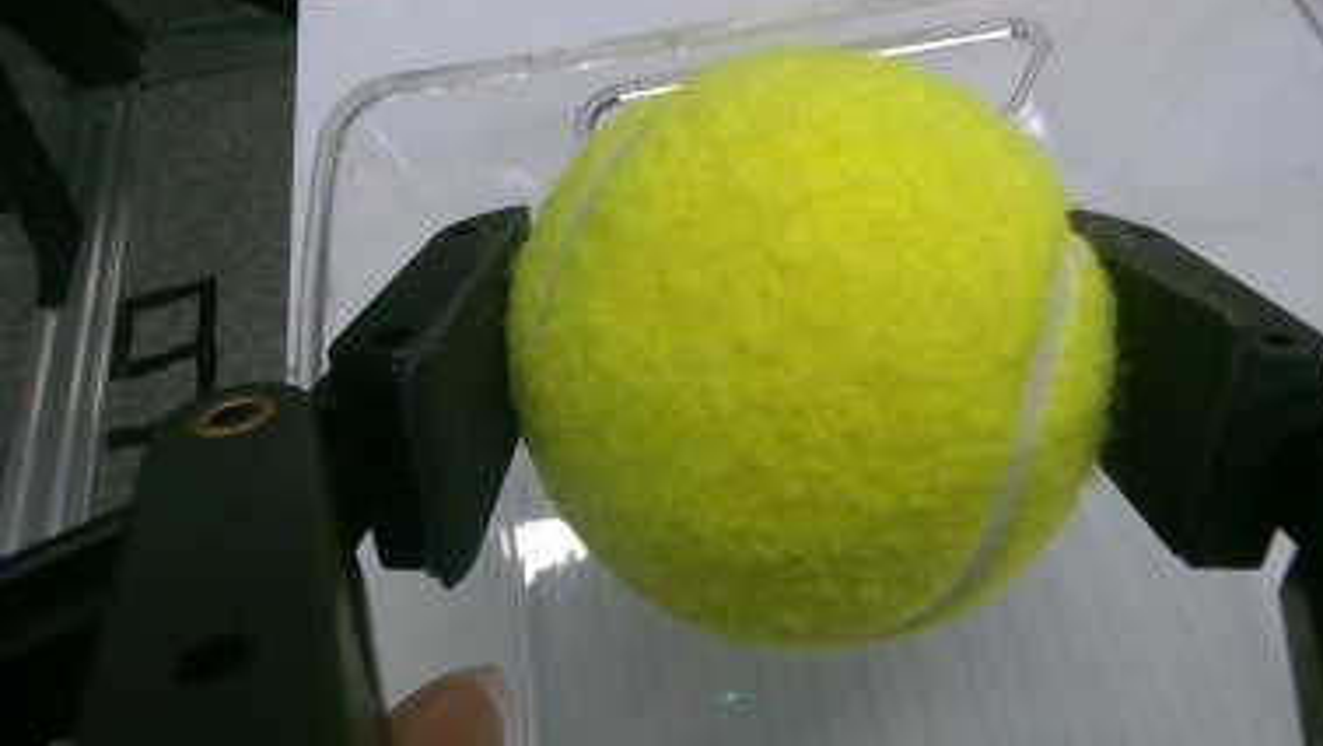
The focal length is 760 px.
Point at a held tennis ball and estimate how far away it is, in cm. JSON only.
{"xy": [806, 341], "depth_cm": 7.3}
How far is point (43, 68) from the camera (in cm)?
107.5
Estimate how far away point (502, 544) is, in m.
0.164
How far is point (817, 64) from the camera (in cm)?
8.5
